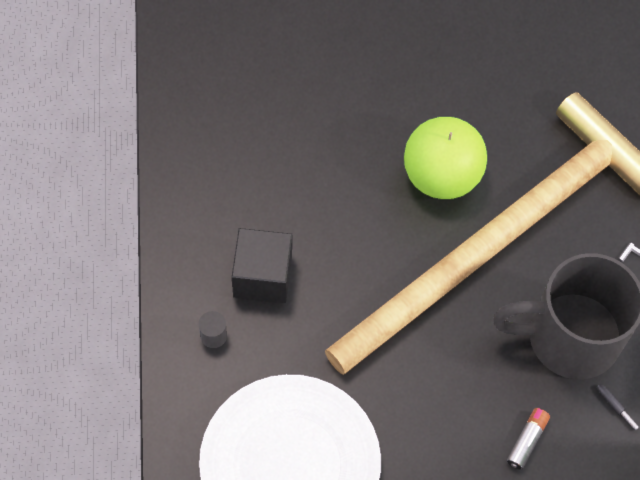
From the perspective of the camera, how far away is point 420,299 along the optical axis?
1.120 metres

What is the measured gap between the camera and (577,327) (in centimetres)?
113.4

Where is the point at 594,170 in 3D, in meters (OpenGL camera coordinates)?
(0.237, 0.060, -1.180)

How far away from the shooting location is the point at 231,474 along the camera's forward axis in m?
1.070

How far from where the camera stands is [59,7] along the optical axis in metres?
2.109

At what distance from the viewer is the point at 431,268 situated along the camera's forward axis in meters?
1.137

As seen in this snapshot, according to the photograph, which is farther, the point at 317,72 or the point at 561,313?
the point at 317,72

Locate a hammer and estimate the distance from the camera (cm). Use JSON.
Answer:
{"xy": [498, 230], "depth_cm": 114.7}

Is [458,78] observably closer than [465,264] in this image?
No

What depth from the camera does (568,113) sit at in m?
1.202

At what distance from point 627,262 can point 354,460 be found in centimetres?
29.5

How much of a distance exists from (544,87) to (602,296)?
0.706ft

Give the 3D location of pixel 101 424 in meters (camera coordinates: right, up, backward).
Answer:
(-0.292, -0.247, -1.827)

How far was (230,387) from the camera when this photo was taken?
110.9cm

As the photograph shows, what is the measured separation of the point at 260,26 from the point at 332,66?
79mm

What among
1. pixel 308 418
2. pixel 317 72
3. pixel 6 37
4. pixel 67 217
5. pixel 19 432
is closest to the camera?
pixel 308 418

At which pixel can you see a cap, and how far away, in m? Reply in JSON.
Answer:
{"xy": [212, 329], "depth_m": 1.102}

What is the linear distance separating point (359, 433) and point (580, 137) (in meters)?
0.338

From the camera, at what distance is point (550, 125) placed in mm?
1221
